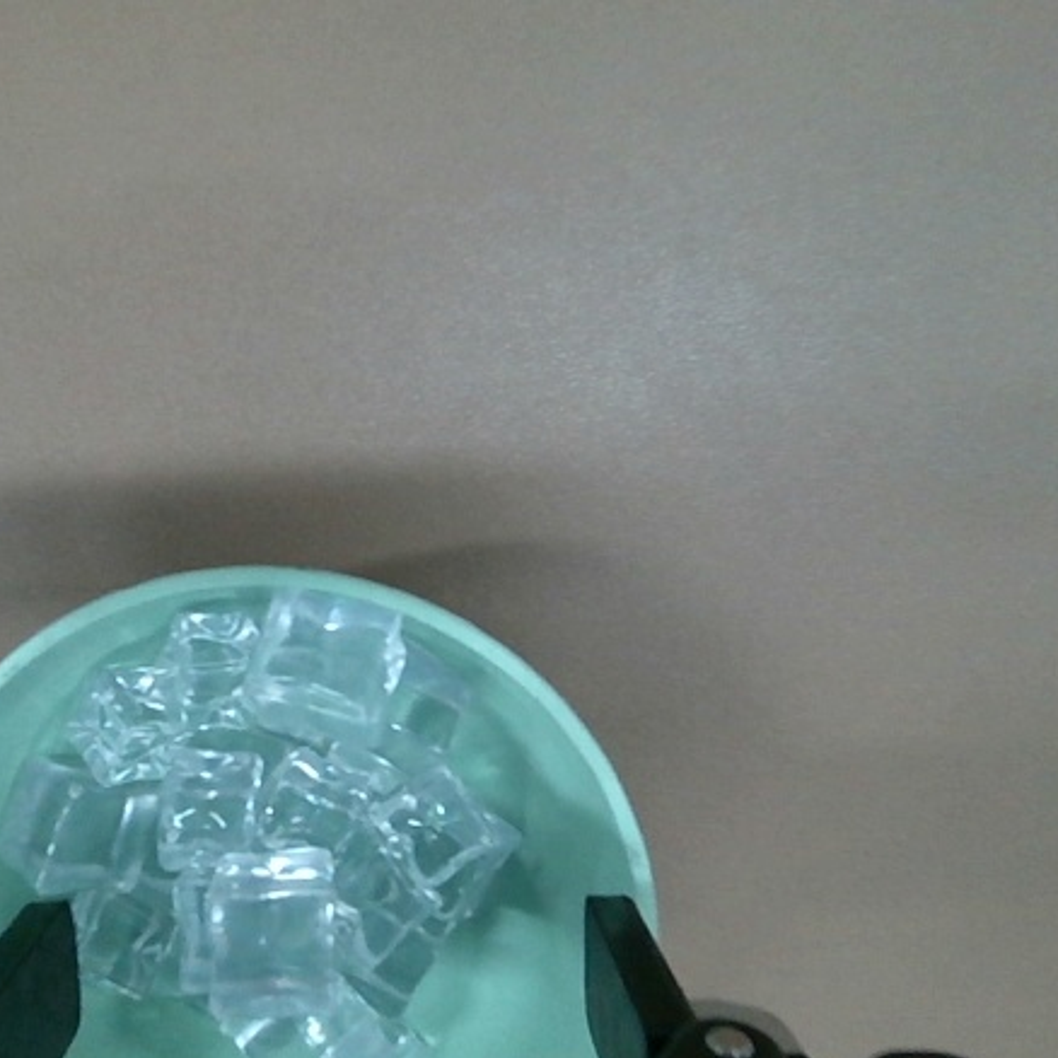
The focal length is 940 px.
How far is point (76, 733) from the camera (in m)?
0.185
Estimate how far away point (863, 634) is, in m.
0.204
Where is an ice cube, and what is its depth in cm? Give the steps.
Position in the image: (324, 670)
Edge pixels: (259, 645), (389, 690)
Size in pixels = sqrt((389 - 259)**2 + (690 - 645)**2) = 138 px
Physical size ~ 2.6 cm
Depth = focal length * physical size / size in pixels = 940 * 2.6 / 138 = 17.7 cm
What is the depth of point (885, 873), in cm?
21.2
